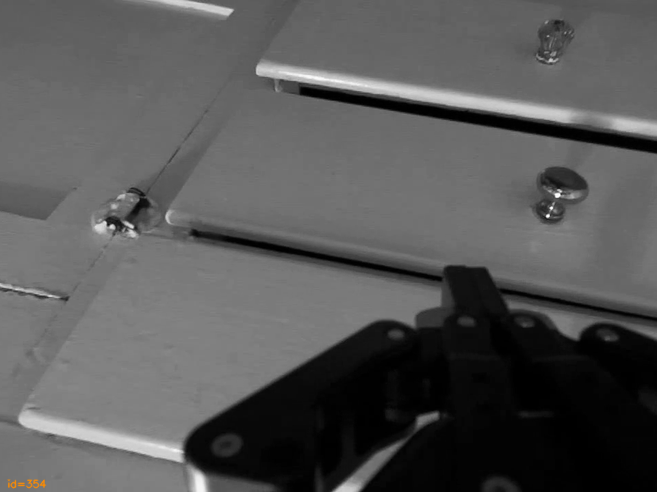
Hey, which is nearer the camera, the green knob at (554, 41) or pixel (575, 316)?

Going with pixel (575, 316).

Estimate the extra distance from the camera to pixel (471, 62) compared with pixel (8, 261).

About 3.8 inches further away.

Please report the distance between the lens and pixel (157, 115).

15.4 inches or so.

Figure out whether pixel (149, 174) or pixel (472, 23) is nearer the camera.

Closer: pixel (149, 174)

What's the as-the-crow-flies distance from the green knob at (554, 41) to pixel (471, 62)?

I get 2.6 inches.

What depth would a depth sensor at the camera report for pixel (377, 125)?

Depth: 14.1 inches.

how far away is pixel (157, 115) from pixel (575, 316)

That's roughly 12.7 inches.

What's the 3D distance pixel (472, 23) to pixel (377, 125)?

I get 6.6 inches.

